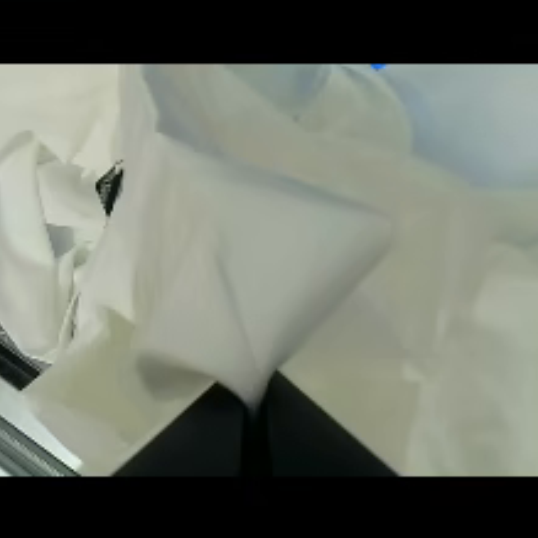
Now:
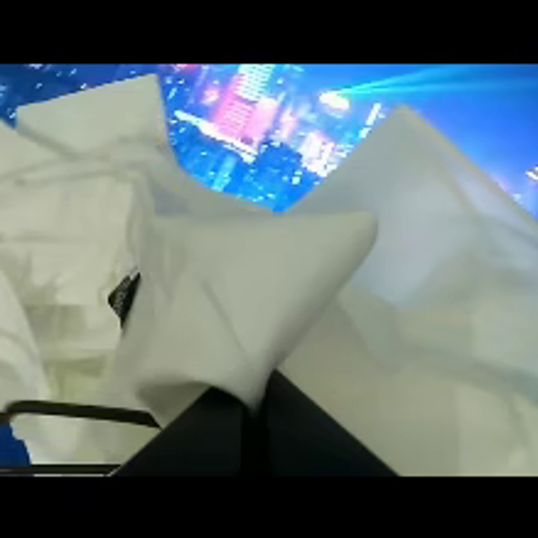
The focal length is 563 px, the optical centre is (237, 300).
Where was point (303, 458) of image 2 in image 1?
on the gripper
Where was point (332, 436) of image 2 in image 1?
on the gripper
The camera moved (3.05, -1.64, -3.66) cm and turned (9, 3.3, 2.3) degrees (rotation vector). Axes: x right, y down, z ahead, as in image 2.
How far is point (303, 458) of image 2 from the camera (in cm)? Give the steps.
In image 1: it moves with the camera, so can't triangulate
Depth ≈ 12.8 cm
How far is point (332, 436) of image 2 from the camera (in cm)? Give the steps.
In image 1: it moves with the camera, so can't triangulate
Depth ≈ 13.8 cm
